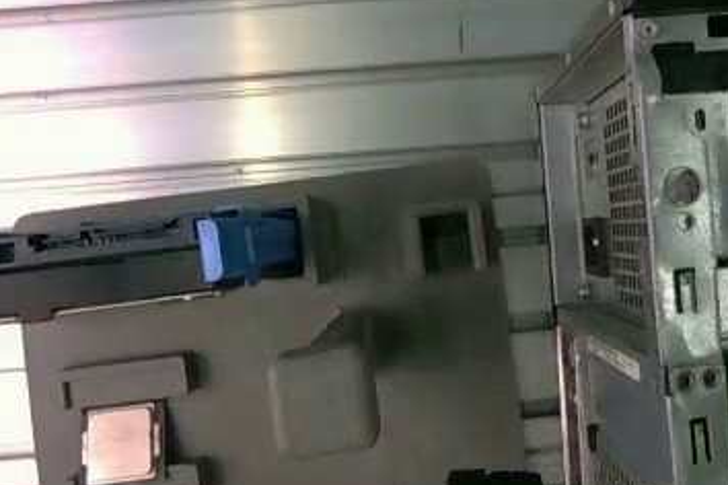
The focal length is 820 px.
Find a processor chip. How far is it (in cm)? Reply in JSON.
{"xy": [120, 436], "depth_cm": 35.6}
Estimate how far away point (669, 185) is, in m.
0.21
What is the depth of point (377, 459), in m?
0.37
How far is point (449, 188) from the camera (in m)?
0.38
